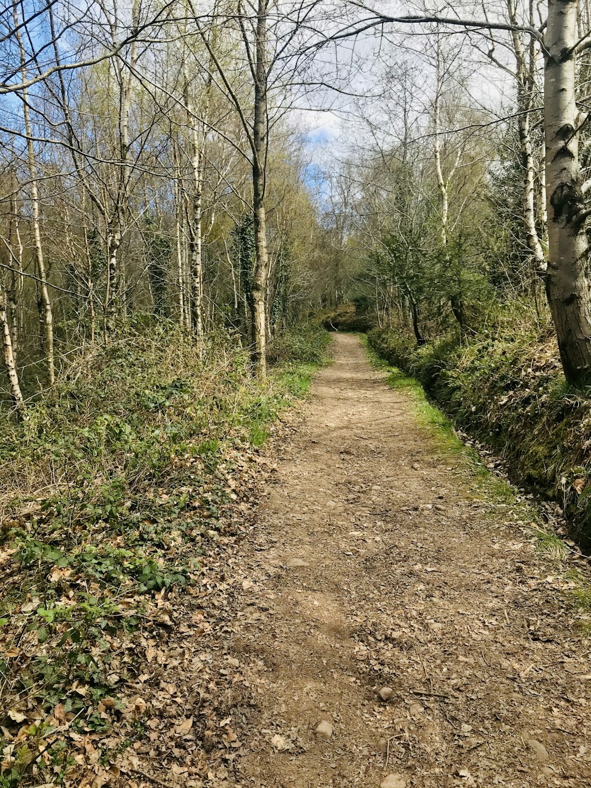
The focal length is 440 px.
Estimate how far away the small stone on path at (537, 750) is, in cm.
220.3
